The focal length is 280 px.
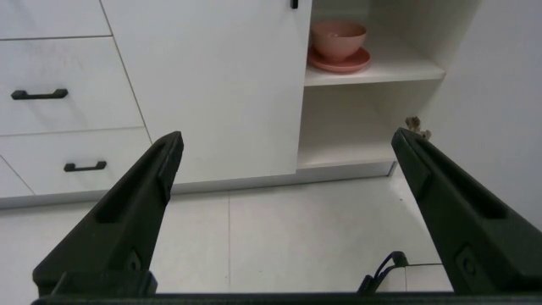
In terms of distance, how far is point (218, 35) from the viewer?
55.8cm

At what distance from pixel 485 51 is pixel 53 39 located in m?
0.896

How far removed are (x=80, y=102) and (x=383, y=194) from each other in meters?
0.901

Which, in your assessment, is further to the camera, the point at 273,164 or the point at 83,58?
the point at 273,164

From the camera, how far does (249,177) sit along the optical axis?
826 millimetres

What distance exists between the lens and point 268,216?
34.26 inches

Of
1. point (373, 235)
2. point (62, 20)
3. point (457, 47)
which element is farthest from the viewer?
point (373, 235)

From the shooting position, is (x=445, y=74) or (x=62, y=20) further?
(x=445, y=74)

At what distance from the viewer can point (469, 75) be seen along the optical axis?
653 mm

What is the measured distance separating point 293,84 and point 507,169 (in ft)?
1.657

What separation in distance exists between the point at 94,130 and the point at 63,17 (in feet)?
0.840

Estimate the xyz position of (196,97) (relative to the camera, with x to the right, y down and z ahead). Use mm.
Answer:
(-174, -140, 643)

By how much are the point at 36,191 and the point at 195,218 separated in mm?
448

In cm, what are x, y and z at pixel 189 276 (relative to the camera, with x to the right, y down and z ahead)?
(-21.8, 31.6, 73.7)

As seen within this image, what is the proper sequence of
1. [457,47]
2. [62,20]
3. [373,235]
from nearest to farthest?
[62,20], [457,47], [373,235]

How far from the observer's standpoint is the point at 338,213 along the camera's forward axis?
88.1 cm

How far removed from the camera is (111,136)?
691 mm

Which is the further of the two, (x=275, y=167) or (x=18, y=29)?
(x=275, y=167)

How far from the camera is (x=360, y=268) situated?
30.04 inches

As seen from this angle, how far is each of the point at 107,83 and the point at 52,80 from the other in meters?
0.112

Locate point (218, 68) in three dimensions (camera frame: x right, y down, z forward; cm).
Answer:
(-11.6, -19.4, 60.3)

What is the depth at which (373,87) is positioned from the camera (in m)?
1.053

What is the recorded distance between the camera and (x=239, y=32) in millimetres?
560
